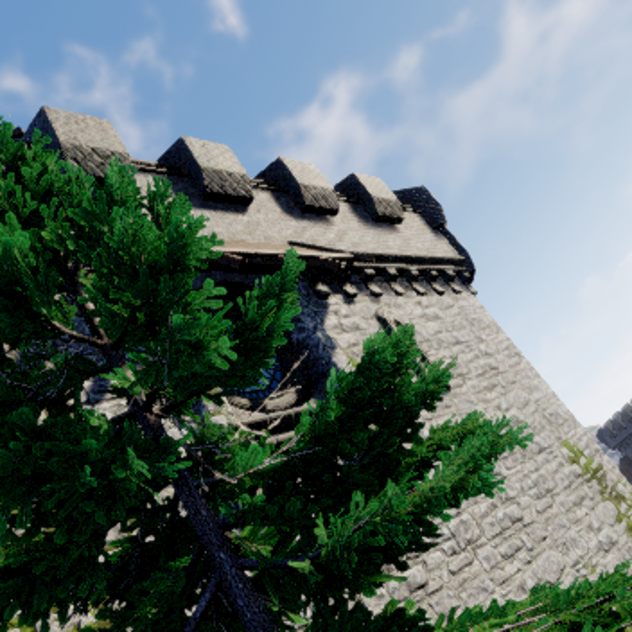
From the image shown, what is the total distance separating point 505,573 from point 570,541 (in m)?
2.60

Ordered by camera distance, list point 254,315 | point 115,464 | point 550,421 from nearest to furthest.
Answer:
point 115,464 → point 254,315 → point 550,421

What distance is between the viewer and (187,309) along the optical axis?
4.43m

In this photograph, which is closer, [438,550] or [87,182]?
[87,182]

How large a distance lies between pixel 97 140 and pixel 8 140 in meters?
6.16

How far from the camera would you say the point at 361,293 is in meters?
15.1

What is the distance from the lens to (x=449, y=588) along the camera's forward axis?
977 centimetres

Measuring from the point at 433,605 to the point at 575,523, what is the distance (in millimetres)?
5326

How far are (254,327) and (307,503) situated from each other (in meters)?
1.55

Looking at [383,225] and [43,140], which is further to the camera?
[383,225]

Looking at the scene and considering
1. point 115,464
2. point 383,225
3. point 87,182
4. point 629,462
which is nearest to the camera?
point 115,464

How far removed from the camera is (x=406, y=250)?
17.5 metres

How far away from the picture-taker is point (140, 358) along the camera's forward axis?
4523 mm

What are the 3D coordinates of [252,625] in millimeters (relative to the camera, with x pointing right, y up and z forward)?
(-421, -2179, 4174)

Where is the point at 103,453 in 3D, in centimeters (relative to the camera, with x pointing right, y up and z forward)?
(-131, -86, 384)

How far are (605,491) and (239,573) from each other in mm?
13220

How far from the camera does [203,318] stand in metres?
4.46

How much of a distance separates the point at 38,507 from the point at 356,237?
13.3m

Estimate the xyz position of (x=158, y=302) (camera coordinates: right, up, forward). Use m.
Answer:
(-1.06, 0.10, 4.15)

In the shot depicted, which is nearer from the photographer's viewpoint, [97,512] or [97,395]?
[97,512]

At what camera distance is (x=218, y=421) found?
381 inches

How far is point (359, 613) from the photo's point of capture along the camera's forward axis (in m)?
3.94

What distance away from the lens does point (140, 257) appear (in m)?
4.19
